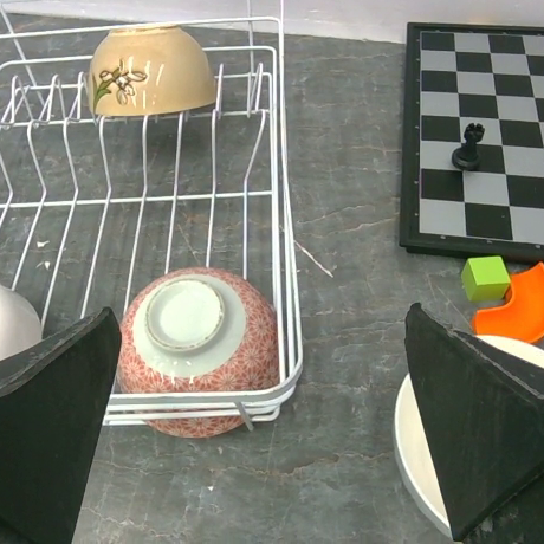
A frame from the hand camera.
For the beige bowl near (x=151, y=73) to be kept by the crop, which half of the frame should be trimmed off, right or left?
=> Right
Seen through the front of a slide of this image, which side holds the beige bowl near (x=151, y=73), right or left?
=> Left
